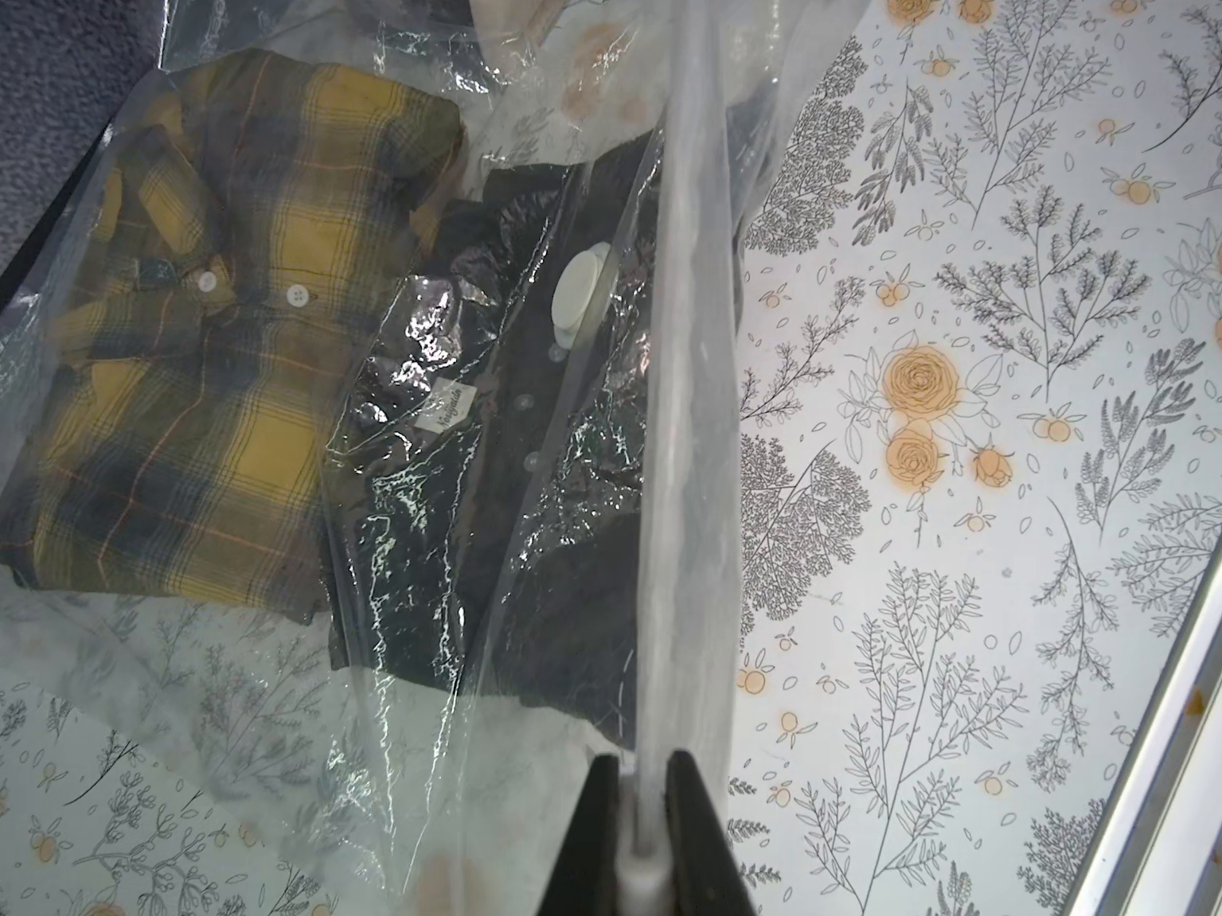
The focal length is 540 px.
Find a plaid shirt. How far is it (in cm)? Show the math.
Pixel: (283, 164)
Edge pixels: (146, 593), (307, 65)
Size in pixels = sqrt((307 - 146)^2 + (593 - 65)^2) = 552 px
Real size ≈ 31.0 cm
Distance from the camera = focal length * real size / size in pixels = 540 * 31.0 / 552 = 30.3 cm
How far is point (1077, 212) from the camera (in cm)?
29.8
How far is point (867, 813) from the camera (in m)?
0.261
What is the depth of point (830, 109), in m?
0.334
